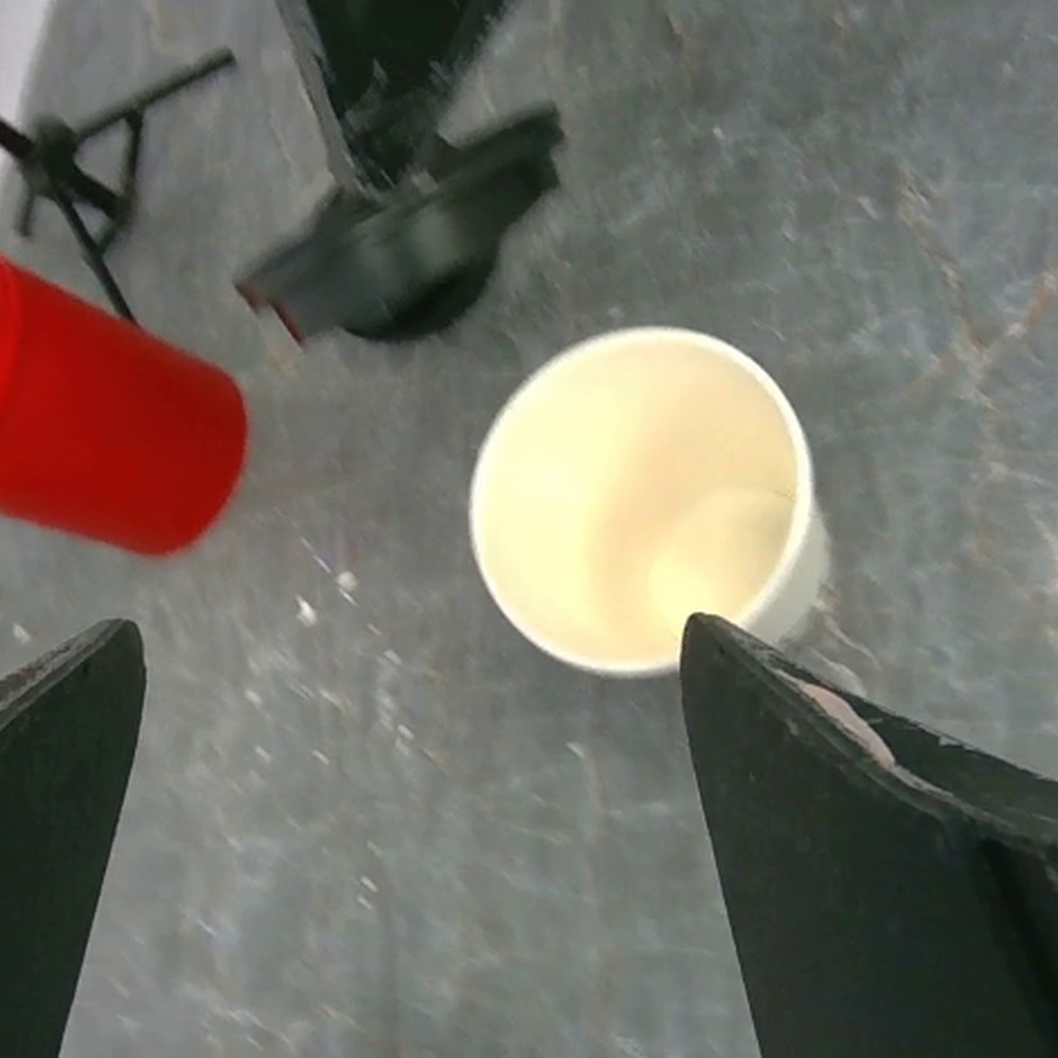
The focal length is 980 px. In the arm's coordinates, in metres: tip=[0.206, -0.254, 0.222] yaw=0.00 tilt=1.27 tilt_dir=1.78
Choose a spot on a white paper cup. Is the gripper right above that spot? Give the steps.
White paper cup: at (647, 518)
Where the gripper would land: (774, 745)
Error right in the picture ≈ -0.026 m
Error up in the picture ≈ 0.076 m
Picture right, in the arm's axes = (cos(yaw), sin(yaw)) = (cos(0.00), sin(0.00)) = (1.000, 0.000)
Picture up, in the arm's axes = (-sin(yaw), cos(yaw)) = (0.000, 1.000)
Move = error right · picture right + error up · picture up = -0.026 · (1.000, 0.000) + 0.076 · (0.000, 1.000) = (-0.026, 0.076) m
Goal = tip + move = (0.206, -0.254) + (-0.026, 0.076) = (0.180, -0.178) m
Length of the move = √((-0.026)² + 0.076²) = 0.080 m
Lined up (within 0.02 m)? 0.080 ≥ 0.02, so no
